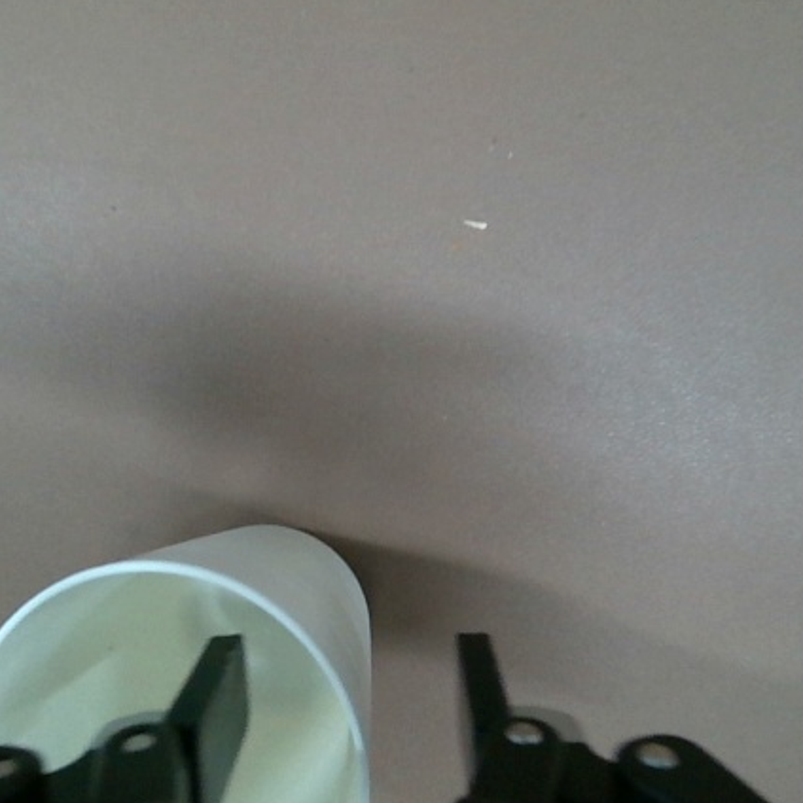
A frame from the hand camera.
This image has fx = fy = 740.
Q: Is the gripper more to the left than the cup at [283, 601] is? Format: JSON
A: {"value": false}
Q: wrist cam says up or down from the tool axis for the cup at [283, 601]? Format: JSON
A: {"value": "up"}
